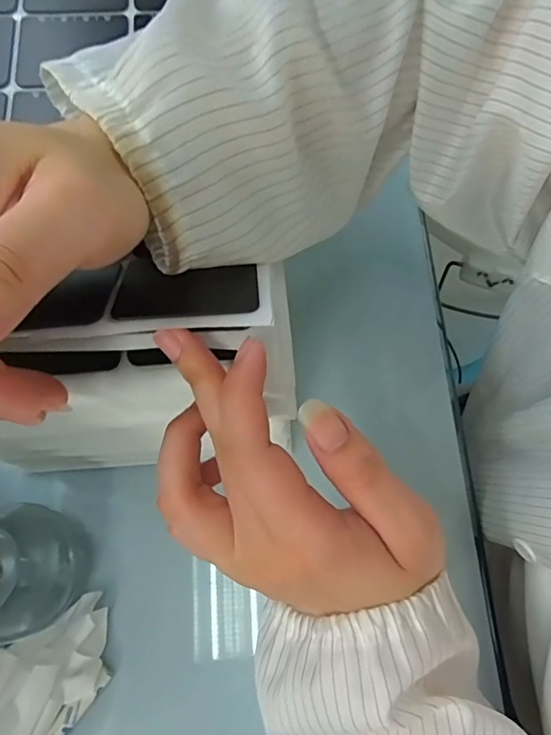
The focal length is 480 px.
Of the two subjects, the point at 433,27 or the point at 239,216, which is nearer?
the point at 239,216

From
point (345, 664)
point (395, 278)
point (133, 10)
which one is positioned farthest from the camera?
point (395, 278)

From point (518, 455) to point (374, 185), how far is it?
0.205 metres

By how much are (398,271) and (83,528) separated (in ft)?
1.083

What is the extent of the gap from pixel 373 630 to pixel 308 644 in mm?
32

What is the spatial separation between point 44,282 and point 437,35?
8.87 inches

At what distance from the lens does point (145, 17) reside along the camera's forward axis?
0.289 m

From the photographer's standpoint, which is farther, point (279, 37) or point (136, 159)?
point (279, 37)

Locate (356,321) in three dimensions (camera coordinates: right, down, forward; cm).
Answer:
(7.7, -3.8, 44.7)

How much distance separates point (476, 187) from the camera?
30.1 cm

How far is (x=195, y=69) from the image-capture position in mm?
187

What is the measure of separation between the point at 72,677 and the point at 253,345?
253mm

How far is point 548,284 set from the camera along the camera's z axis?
0.272 meters

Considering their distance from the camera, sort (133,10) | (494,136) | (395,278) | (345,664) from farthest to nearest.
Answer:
1. (395,278)
2. (133,10)
3. (494,136)
4. (345,664)

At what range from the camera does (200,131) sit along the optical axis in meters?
0.187

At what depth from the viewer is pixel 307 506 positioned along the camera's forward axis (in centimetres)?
16.2

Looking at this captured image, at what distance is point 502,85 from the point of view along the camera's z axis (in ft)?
0.777

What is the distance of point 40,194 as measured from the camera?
0.135m

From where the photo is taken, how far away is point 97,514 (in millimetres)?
351

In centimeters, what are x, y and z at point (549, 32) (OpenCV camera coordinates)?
(12.4, -14.7, 22.1)

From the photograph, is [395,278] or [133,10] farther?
[395,278]

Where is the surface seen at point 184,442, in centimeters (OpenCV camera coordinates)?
(-3.4, 3.1, 18.4)
